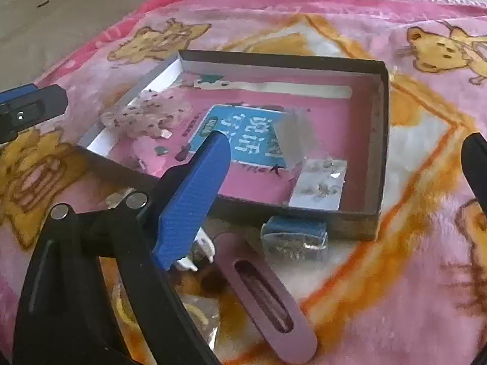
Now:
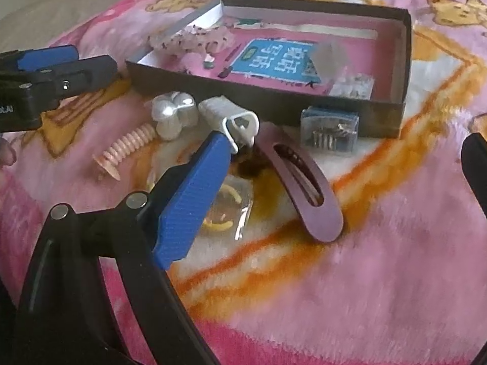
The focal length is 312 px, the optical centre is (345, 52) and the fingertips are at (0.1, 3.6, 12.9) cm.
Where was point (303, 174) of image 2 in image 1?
[269, 293]
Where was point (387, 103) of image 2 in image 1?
[360, 214]
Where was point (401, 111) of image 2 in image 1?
[378, 209]
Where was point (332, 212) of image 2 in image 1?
[303, 335]
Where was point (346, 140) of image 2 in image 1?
[314, 254]
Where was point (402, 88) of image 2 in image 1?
[379, 175]
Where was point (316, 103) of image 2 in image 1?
[278, 213]
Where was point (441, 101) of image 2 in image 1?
[425, 185]
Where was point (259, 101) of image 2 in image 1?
[217, 206]
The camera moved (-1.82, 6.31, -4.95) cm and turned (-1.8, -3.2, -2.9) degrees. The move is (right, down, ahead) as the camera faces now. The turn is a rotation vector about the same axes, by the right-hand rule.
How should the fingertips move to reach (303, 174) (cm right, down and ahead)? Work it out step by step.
In image 1: (269, 293)
Lens distortion: too large to triangulate
Estimated depth ≈ 20.9 cm
Right of the camera ≈ -3.0 cm
Down from the camera ≈ 8.7 cm
From the fingertips = (right, down, depth) − fingertips = (-3.0, 8.7, 20.9) − (0.1, 3.6, 12.9) = (-3.1, 5.1, 8.0) cm
Would the fingertips close on that exact spot? no
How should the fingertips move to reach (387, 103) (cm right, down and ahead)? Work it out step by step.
In image 1: (360, 214)
Lens distortion: too large to triangulate
Estimated depth ≈ 23.8 cm
Right of the camera = (x − centre x) × depth / focal length = (387 − 345) × 23.8 / 312 = 3.2 cm
Down from the camera = (y − centre y) × depth / focal length = (103 − 52) × 23.8 / 312 = 3.9 cm
From the fingertips = (right, down, depth) − fingertips = (3.2, 3.9, 23.8) − (0.1, 3.6, 12.9) = (3.1, 0.3, 10.9) cm
Would the fingertips close on that exact spot? no
